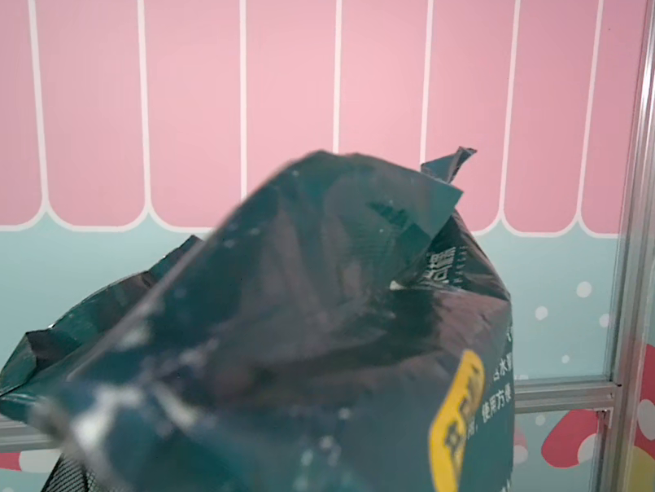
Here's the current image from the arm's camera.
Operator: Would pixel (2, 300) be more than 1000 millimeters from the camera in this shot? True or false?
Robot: false
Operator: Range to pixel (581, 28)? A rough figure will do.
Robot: 626 millimeters
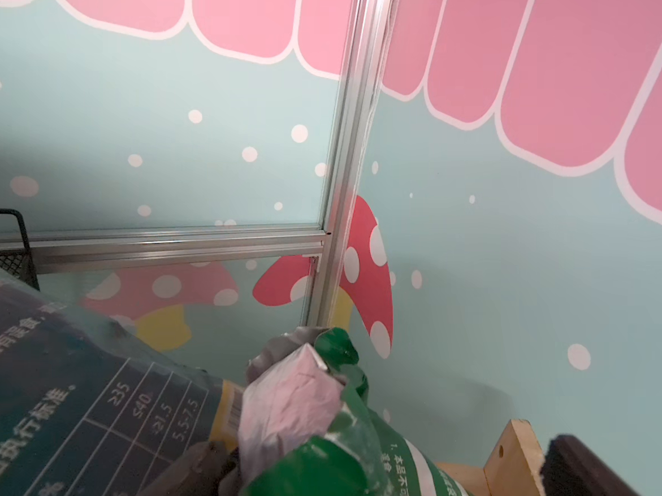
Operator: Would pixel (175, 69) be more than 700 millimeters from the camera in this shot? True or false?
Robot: false
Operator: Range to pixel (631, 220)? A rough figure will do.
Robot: 200 millimeters
